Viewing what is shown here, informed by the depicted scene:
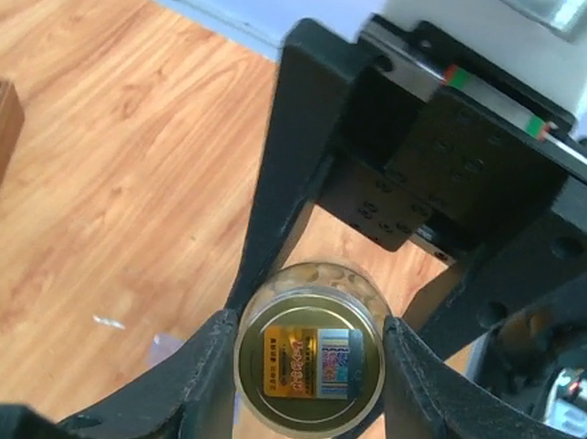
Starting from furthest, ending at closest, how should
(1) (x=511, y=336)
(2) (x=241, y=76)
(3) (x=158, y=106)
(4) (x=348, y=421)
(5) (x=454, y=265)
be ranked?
(2) (x=241, y=76), (3) (x=158, y=106), (1) (x=511, y=336), (5) (x=454, y=265), (4) (x=348, y=421)

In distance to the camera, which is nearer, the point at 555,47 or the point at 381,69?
the point at 555,47

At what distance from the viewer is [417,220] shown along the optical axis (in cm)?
18.5

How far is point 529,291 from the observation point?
14.3cm

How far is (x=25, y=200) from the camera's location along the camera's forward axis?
485mm

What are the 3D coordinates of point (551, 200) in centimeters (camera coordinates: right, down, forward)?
(6.5, -0.5, 12.7)

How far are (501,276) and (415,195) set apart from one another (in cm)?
4.2

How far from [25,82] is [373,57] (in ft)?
1.729

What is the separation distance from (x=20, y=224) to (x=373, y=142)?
40.2 centimetres

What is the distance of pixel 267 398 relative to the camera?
0.273 feet

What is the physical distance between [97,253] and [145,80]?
226mm

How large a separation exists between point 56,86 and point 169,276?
0.257 meters

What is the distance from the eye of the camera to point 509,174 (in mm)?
140

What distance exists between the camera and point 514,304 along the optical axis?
0.147 m

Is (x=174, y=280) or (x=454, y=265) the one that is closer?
(x=454, y=265)

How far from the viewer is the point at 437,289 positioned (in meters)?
0.174

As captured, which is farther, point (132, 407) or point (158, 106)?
point (158, 106)

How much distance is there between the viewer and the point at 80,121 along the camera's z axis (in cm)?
54.8

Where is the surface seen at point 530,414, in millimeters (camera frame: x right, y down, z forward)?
(213, 175, 441)

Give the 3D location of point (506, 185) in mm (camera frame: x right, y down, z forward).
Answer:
(60, -10, 144)

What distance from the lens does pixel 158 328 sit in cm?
43.7

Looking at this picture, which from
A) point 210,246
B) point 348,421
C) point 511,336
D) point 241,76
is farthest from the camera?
point 241,76

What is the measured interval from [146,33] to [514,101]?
1.928 feet
